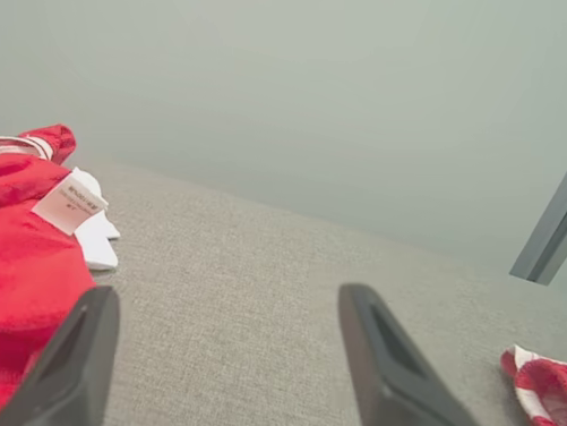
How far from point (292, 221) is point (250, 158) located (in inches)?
13.16

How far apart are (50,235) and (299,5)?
0.545 meters

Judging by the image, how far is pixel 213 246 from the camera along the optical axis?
0.403 meters

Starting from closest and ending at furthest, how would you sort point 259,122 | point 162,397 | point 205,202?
point 162,397
point 205,202
point 259,122

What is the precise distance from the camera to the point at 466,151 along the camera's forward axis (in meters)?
0.777

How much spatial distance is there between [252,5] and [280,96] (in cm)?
12.1

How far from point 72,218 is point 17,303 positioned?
0.063m

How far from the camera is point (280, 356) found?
30.5cm

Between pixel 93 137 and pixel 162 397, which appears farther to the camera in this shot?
pixel 93 137

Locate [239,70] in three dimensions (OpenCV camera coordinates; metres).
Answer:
(-0.061, -0.191, 0.766)

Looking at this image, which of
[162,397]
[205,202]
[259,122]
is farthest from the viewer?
[259,122]

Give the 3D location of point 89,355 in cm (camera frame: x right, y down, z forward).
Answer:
(-2.9, 2.1, 8.0)

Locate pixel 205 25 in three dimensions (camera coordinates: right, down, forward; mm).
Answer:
(-104, -246, 748)

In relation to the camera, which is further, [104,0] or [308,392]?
[104,0]

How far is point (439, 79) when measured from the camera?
2.449ft

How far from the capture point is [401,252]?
497mm

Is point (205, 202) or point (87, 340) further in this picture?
point (205, 202)

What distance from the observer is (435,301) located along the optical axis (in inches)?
16.37

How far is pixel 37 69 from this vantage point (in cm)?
79.2

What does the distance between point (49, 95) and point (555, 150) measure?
707 mm

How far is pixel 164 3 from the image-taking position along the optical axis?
74.3 cm

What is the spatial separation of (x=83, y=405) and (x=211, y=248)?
0.325 m

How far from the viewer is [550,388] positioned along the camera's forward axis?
29.8cm
